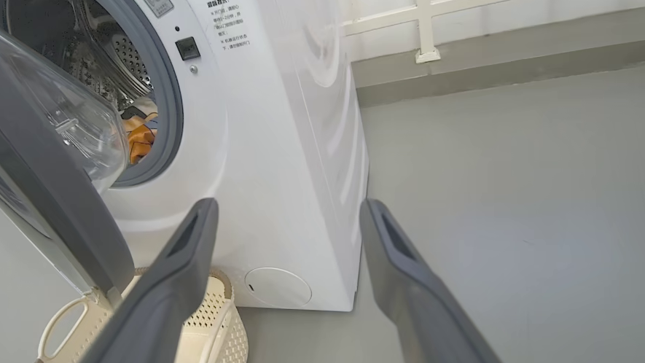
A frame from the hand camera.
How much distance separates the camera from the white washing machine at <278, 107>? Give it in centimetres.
34.8
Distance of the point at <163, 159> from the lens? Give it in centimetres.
43.5
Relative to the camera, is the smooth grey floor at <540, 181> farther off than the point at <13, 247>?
no
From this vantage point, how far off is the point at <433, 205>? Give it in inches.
27.6
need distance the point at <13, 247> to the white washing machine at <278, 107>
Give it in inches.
43.8
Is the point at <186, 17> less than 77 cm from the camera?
yes
